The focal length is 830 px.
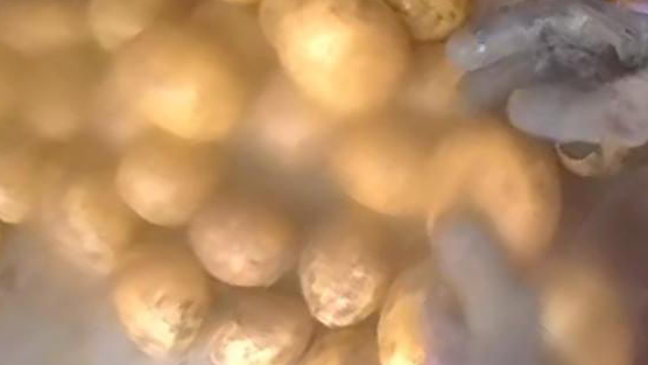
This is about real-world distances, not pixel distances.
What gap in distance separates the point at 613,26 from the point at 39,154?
1.189ft

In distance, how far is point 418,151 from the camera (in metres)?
0.484

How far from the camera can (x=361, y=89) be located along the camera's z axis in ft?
1.503

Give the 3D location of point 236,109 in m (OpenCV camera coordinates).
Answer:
(-0.050, -0.043, 0.503)

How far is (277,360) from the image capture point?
18.58 inches

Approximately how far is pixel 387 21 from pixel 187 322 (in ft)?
0.652

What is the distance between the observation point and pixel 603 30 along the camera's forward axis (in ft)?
1.035

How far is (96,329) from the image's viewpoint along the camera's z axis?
54.0 cm

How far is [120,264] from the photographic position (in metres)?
0.501

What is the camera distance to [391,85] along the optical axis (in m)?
0.466

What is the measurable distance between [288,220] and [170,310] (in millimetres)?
85

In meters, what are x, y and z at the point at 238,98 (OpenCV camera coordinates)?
(-0.049, -0.050, 0.502)

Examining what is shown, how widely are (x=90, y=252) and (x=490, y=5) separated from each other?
0.955 ft

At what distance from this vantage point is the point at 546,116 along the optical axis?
11.85 inches

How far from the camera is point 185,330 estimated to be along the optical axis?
476 millimetres

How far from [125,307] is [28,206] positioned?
95 mm

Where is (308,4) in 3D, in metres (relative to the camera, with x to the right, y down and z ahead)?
(-0.007, -0.095, 0.447)

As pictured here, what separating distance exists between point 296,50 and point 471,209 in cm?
17.2
